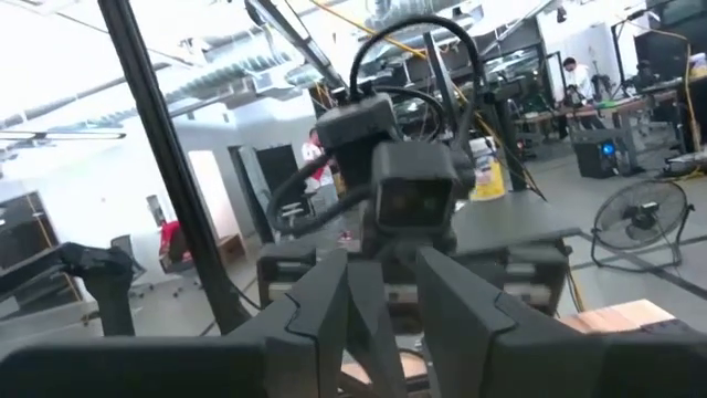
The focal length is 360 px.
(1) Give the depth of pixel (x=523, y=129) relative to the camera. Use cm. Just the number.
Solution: 573.0
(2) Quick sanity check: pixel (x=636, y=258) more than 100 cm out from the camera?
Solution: Yes.
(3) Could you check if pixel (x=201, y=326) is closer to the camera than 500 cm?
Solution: Yes.
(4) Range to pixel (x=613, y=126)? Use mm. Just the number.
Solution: 4431
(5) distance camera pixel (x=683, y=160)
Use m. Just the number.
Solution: 3.602
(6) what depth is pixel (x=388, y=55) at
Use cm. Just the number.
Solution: 543.2
